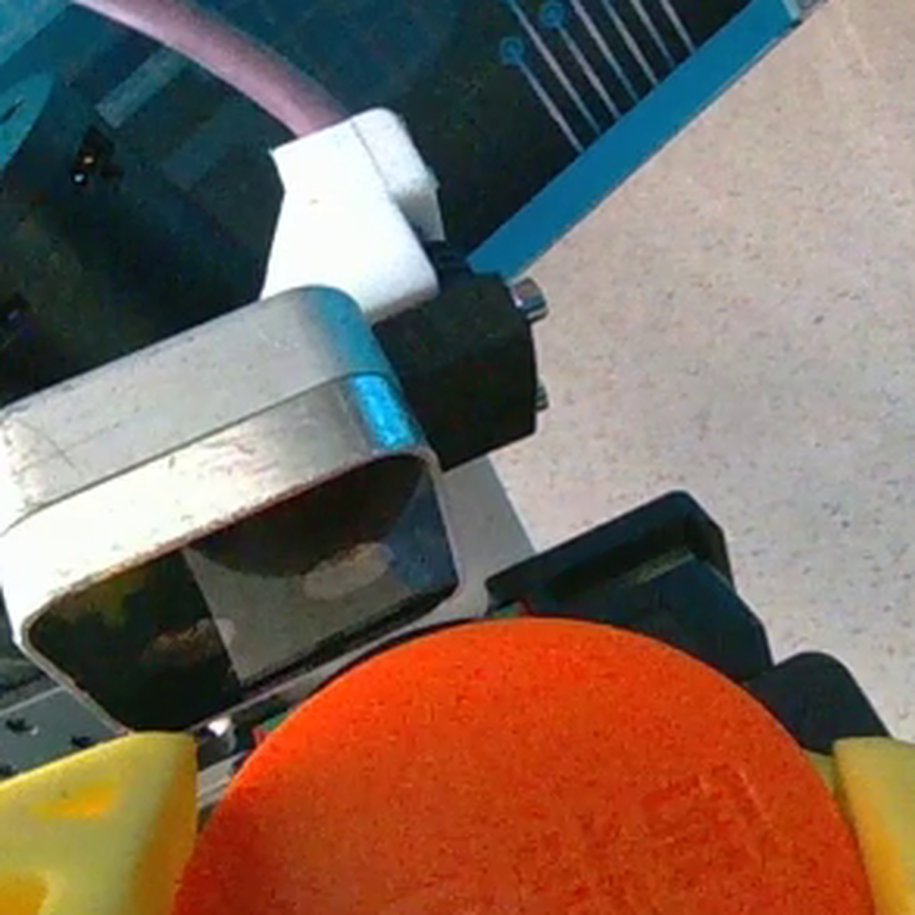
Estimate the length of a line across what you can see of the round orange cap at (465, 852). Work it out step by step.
Real size ≈ 4.2 cm
Opposite edges: (198, 852), (857, 852)
Apparent size = 857 - 198 = 659 px
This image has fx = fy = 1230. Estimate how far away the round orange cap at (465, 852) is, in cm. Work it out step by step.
Depth = focal length * real size / apparent size = 1230 * 4.2 / 659 = 7.8 cm
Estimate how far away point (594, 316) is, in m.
0.74
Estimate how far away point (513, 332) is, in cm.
13.3
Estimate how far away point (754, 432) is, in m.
0.60
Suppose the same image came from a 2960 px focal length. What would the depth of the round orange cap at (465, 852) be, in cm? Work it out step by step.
Depth = focal length * real size / apparent size = 2960 * 4.2 / 659 = 18.9 cm
